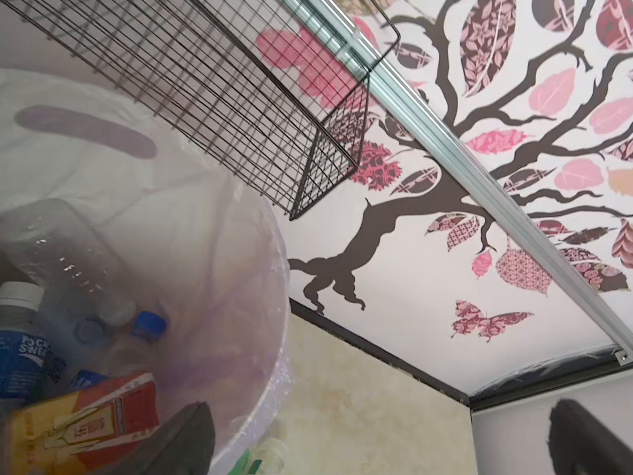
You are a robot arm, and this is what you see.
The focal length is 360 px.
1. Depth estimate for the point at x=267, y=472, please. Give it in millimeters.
It's about 506 mm away.
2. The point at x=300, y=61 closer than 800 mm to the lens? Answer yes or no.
Yes.
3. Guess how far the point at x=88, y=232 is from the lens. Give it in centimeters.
Its depth is about 39.6 cm.
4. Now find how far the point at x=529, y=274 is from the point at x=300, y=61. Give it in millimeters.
Looks like 530 mm.
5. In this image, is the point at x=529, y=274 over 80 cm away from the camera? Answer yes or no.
No.
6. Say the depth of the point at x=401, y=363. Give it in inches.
About 33.3 in from the camera.
